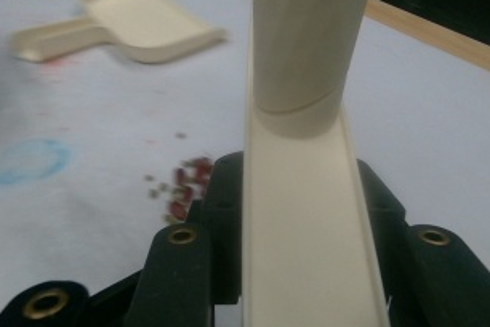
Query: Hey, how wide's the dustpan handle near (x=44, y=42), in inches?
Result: 1.1 inches
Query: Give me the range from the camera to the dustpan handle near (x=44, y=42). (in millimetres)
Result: 322 millimetres
